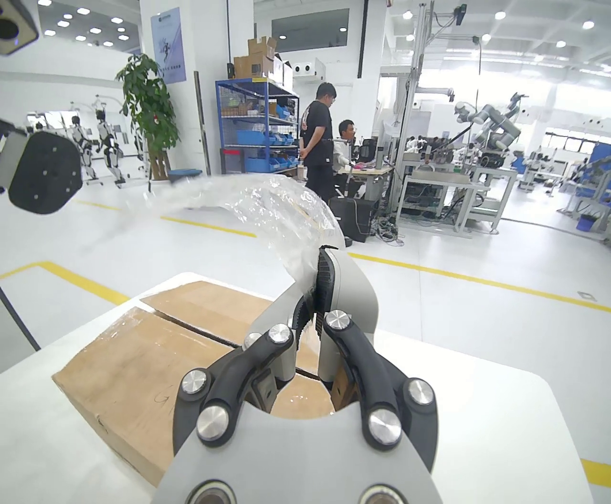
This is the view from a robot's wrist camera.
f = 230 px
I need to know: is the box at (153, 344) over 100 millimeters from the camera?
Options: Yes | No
Yes
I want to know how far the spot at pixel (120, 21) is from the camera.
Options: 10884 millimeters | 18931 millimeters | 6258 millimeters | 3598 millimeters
3598 millimeters
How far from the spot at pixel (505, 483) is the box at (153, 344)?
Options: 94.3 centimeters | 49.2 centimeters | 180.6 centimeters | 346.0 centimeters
49.2 centimeters
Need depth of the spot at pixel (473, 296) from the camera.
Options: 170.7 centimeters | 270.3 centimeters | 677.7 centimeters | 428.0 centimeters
170.7 centimeters
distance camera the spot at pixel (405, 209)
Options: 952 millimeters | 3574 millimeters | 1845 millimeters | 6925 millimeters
3574 millimeters
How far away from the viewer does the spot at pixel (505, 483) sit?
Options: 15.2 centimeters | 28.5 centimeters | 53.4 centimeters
28.5 centimeters
